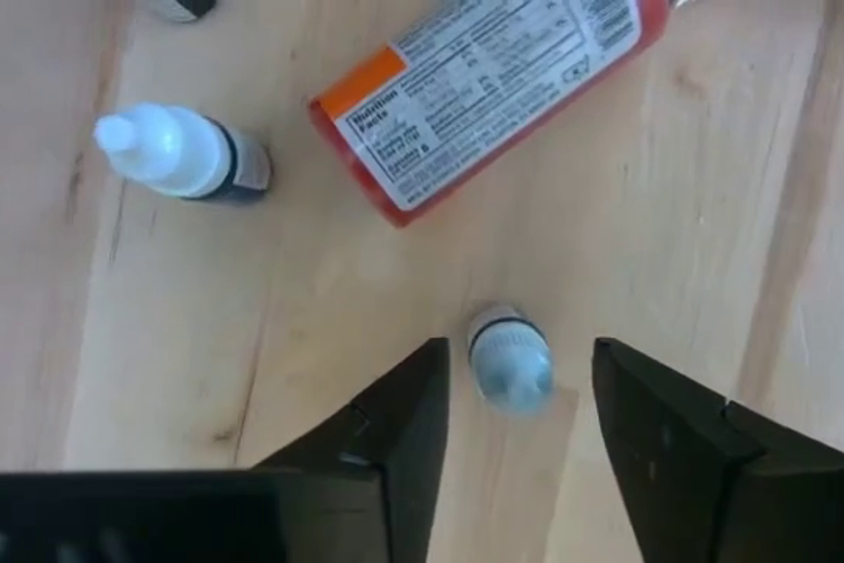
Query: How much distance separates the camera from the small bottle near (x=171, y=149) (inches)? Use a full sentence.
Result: The small bottle near (x=171, y=149) lies at roughly 3.5 in from the camera.
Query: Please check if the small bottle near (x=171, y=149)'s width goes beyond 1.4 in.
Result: No
